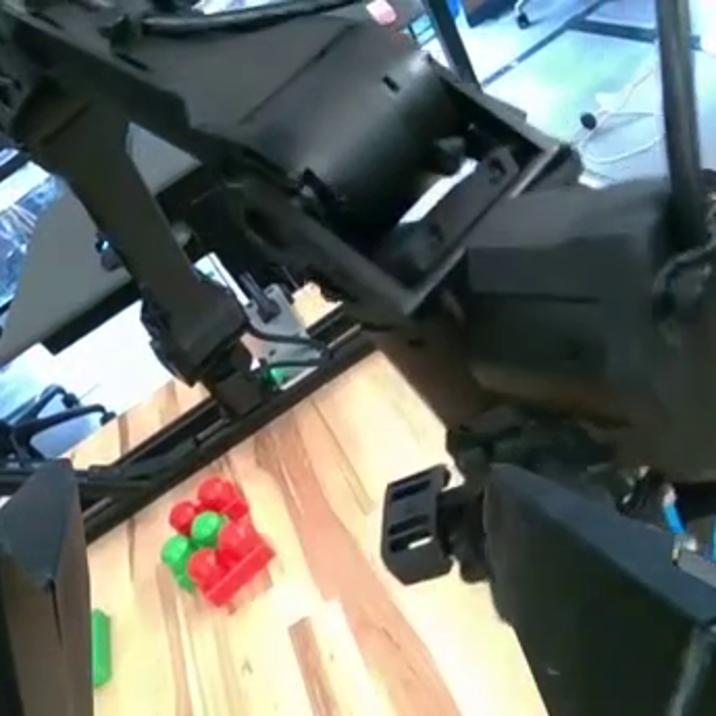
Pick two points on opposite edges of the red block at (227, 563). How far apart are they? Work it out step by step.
True size ~ 6.3 cm
Edge pixels: (198, 589), (259, 536)
Apparent size = sqrt((259 - 198)**2 + (589 - 536)**2) = 81 px
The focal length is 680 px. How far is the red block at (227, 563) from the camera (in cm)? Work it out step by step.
Depth = focal length * true size / apparent size = 680 * 6.3 / 81 = 52.9 cm
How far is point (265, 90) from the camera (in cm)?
21.4
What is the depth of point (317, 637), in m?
0.47
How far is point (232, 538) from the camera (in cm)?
54.0
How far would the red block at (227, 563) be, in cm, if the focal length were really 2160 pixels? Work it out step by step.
Depth = focal length * true size / apparent size = 2160 * 6.3 / 81 = 168.0 cm
